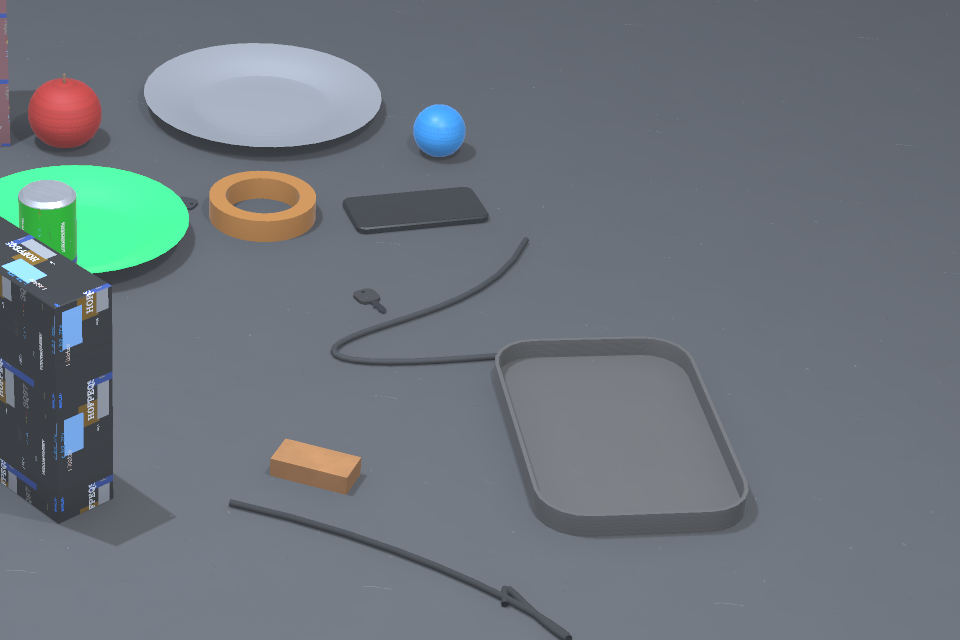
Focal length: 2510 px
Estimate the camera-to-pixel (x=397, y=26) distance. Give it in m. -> ~3.01 meters
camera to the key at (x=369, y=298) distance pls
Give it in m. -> ~2.44 meters
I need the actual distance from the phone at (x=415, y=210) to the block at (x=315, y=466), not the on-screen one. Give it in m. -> ~0.50 meters
